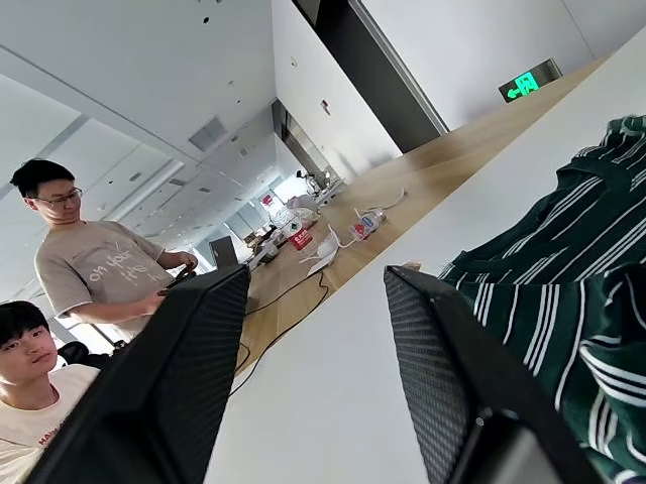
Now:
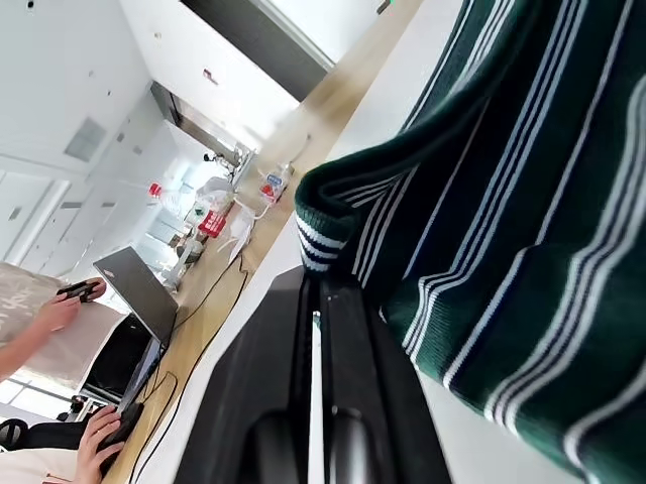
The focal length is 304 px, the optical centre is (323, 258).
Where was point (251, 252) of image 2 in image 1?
[332, 273]
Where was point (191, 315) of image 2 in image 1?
[263, 307]
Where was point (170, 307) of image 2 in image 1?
[243, 294]
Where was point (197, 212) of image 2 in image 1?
[292, 226]
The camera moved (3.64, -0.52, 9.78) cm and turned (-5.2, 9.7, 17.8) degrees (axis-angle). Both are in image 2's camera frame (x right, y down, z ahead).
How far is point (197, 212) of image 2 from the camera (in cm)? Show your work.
Same point in image 1: (292, 226)
Lens distortion: small
Without the rotation = (292, 226) rotated by (5.2, -9.7, -17.8) degrees = (225, 216)
Shift in x = 225 - 197 = 28 px
Pixels from centre = 225 - 323 = -98 px
Depth = (focal length · move right - pixels from centre · move ahead) / shift = (304 · 3.64 - (-98) · 9.78) / 28 = (1106.56 - (-958.44)) / 28 = 2065 / 28 = 73.8 cm
